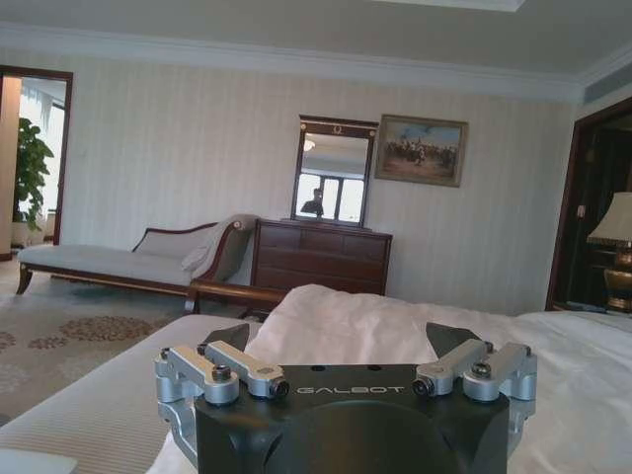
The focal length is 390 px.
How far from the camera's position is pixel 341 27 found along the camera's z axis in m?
3.13

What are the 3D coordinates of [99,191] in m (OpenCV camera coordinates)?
(-2.202, -0.521, 3.907)

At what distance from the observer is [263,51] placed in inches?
145.64

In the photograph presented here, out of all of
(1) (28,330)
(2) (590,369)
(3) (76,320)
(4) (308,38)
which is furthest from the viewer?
(4) (308,38)

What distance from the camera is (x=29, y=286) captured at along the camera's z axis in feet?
11.51

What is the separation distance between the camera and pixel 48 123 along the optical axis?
4409 millimetres

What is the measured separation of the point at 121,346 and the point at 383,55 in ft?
10.46

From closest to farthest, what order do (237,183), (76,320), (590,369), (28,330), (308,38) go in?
(590,369) → (28,330) → (76,320) → (308,38) → (237,183)

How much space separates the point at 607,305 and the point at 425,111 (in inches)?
86.61

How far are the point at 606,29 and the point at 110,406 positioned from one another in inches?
143.15

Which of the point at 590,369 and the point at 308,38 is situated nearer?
the point at 590,369

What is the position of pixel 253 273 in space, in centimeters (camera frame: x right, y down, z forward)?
(-54.9, 26.1, 334.4)

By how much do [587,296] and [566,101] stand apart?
1.79 metres

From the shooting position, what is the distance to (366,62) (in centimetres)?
365.6

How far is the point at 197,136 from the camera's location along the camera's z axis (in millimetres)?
3810

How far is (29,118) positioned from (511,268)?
5601 millimetres

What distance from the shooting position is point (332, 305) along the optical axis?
4.897 feet

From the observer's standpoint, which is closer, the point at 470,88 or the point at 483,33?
the point at 483,33

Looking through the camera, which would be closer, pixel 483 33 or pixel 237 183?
pixel 483 33

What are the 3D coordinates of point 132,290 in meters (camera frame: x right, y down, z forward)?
(-1.794, 0.469, 3.771)

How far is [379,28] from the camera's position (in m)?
3.08

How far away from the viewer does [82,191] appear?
3.92m

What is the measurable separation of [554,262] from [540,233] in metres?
0.29
